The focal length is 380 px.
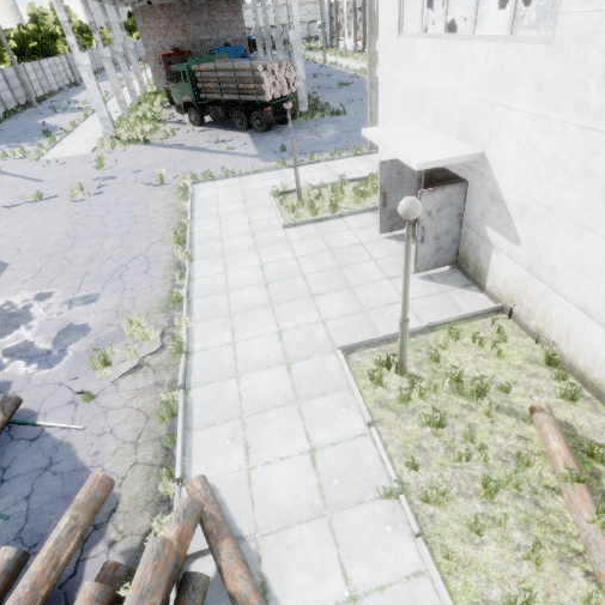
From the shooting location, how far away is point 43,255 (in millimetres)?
12936

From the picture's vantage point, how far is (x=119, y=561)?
5290mm

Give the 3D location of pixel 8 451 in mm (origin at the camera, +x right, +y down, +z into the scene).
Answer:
(-4996, 2536, 6946)

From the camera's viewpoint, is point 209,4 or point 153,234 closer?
point 153,234

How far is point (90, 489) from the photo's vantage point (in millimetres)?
5290

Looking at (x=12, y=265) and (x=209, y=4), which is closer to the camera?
(x=12, y=265)

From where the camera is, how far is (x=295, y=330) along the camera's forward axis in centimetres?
852

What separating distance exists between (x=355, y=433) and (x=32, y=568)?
14.2 ft

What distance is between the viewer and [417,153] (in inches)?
308

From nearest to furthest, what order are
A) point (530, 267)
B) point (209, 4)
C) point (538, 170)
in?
point (538, 170), point (530, 267), point (209, 4)

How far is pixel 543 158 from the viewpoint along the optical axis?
240 inches

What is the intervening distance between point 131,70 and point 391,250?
8133cm

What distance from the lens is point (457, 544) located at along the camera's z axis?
4851 millimetres

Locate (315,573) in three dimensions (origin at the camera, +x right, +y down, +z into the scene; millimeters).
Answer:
(181, 3359, 4842)

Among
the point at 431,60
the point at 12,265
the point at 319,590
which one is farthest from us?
the point at 12,265

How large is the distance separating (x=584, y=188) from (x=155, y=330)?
877cm

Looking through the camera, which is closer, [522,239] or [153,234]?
[522,239]

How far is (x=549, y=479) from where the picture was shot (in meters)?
5.29

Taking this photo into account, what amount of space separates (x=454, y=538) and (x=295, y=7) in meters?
28.2

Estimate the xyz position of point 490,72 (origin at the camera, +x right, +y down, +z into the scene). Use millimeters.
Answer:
(3518, -4288, 6842)

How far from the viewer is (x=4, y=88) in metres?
40.3

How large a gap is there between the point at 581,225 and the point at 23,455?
9.85m

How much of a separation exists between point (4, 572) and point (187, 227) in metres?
10.0
